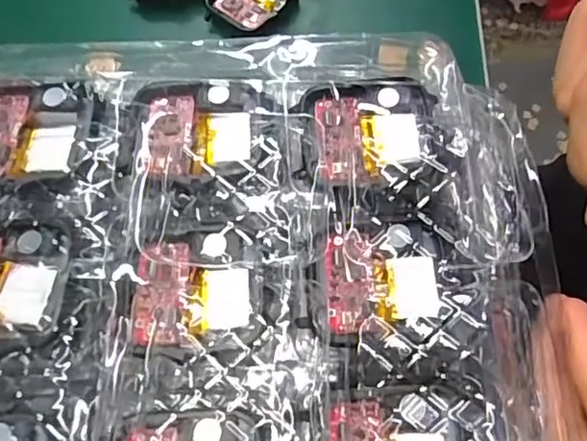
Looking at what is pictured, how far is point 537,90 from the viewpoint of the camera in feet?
3.647

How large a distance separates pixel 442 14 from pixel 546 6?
1046 mm

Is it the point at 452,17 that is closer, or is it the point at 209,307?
the point at 209,307

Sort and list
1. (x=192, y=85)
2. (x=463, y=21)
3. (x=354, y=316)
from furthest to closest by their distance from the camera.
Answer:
(x=463, y=21)
(x=192, y=85)
(x=354, y=316)

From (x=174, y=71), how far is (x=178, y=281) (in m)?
0.071

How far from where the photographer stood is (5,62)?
19.3cm

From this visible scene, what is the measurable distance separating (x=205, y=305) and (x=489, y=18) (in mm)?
1187

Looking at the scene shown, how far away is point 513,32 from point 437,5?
38.96 inches

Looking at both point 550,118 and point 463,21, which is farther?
point 550,118

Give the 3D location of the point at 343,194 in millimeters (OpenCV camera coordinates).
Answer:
(16, -8, 174)

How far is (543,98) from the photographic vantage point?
1.095 meters

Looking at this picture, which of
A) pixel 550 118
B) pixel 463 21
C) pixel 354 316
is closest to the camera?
pixel 354 316

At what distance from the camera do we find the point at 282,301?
0.565 ft

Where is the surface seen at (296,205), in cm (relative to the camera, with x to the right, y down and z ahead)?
(0.1, -0.5, 17.7)

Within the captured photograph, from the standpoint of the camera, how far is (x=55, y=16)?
0.306 m

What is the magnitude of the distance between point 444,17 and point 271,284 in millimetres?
184

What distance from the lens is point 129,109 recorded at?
0.190 m

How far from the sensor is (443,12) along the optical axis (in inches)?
11.01

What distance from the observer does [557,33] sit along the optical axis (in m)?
1.135

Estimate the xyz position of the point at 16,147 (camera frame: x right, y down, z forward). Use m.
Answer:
(-0.087, -0.024, 0.183)

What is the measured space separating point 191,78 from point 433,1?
0.532ft

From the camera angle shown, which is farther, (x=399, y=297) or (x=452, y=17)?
(x=452, y=17)

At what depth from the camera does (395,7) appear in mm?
288
